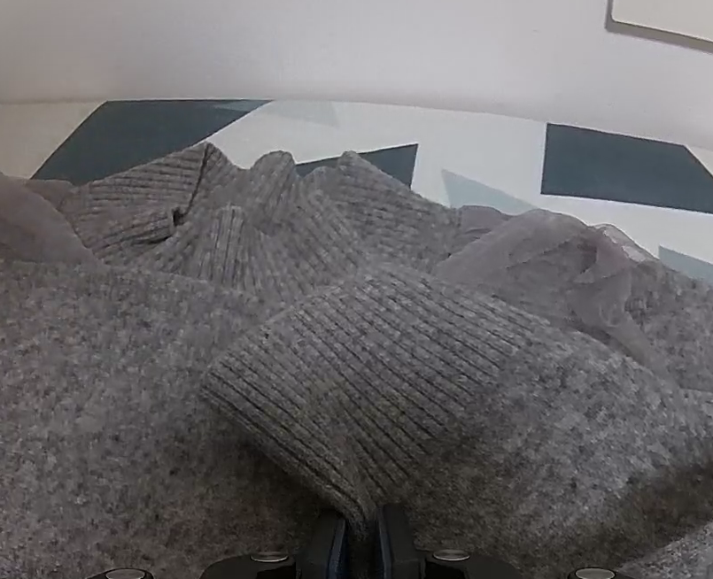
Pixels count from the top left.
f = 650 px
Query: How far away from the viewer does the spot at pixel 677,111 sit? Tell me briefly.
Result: Around 13.2 inches.
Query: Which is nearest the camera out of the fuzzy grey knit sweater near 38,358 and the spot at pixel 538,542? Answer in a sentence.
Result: The closer one is the spot at pixel 538,542.
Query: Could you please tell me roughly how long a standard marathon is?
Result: About 42.2 kilometres
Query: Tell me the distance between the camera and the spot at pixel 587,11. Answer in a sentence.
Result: The spot at pixel 587,11 sits about 12.5 inches away.
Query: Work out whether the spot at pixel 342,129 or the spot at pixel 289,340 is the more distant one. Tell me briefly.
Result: The spot at pixel 342,129, by depth.
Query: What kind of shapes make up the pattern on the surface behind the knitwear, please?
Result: Angular, straight-edged geometric shapes
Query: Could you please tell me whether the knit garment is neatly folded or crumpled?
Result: Crumpled
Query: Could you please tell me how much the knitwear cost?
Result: I can't tell that from the photo
